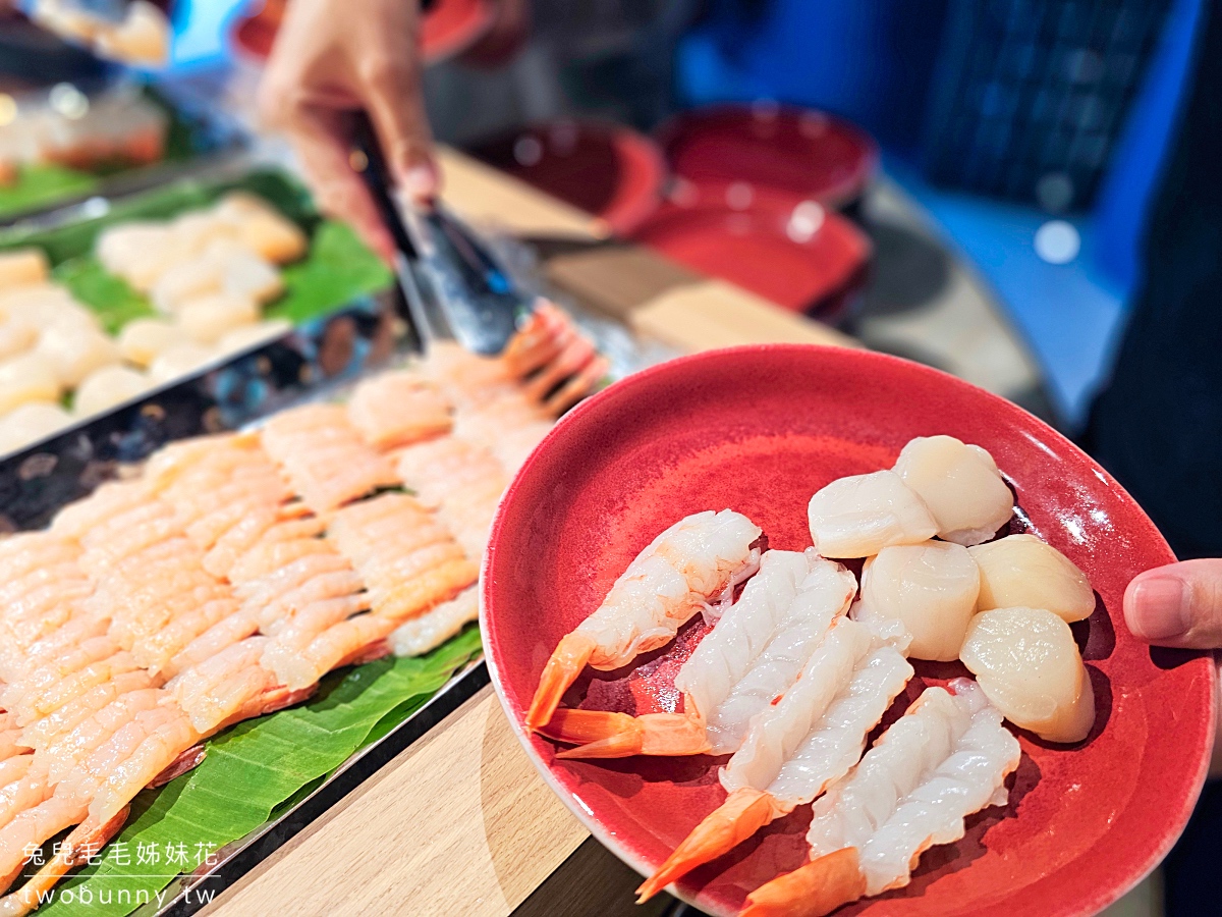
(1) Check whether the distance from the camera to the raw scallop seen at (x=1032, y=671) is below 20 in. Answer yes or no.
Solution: yes
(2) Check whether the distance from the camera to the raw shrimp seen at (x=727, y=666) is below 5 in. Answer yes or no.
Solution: no
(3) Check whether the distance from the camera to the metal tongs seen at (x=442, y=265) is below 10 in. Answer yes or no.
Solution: no
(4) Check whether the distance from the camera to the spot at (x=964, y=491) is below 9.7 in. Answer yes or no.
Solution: no
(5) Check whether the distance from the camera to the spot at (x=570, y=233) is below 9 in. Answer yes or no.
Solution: no
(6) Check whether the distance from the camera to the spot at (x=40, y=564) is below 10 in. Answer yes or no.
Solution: no
